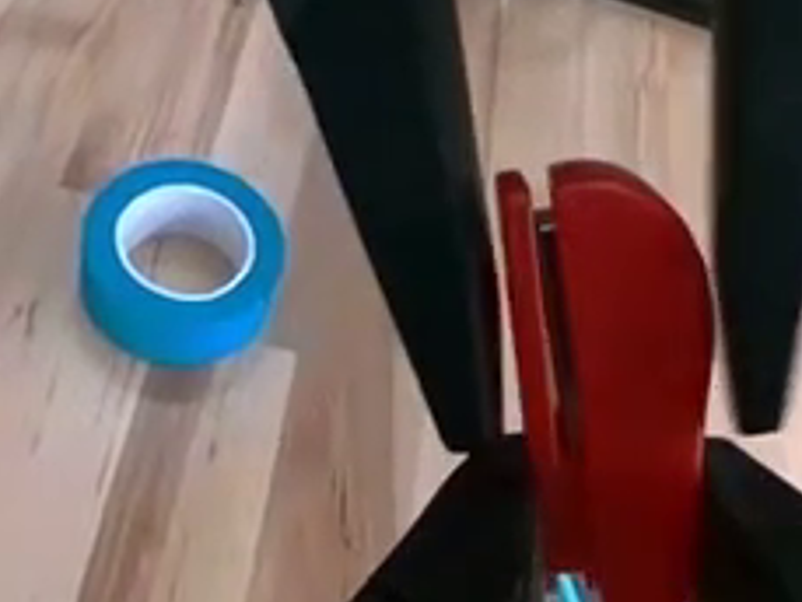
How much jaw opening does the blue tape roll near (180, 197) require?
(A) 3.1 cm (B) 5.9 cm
(B) 5.9 cm
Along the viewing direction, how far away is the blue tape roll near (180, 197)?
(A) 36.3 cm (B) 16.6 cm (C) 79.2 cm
(A) 36.3 cm
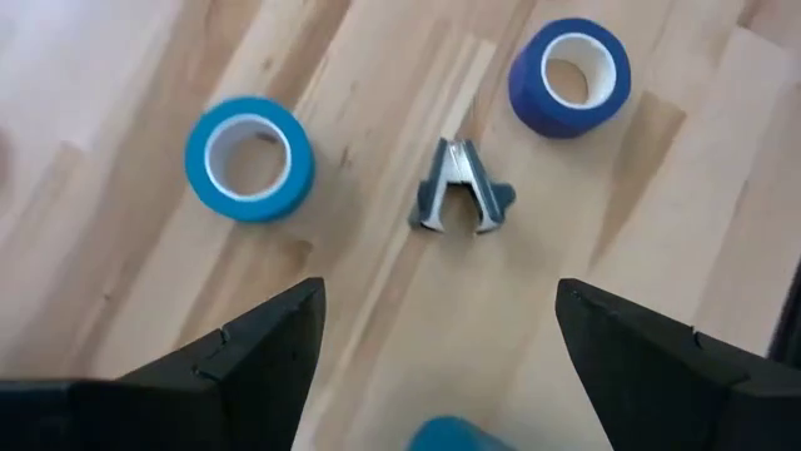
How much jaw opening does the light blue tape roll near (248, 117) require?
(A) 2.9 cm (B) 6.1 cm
(B) 6.1 cm
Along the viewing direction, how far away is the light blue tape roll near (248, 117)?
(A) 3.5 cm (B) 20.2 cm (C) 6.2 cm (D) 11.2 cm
(B) 20.2 cm
